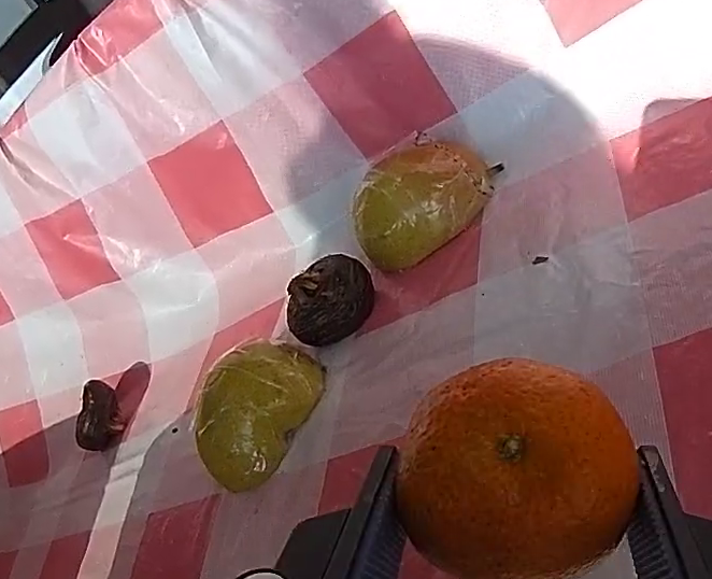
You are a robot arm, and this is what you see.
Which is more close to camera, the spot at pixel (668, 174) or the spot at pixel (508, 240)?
spot at pixel (668, 174)

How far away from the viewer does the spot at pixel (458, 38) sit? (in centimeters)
27.4

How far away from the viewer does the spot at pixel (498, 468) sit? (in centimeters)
9.7

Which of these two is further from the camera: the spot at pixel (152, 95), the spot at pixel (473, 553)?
spot at pixel (152, 95)

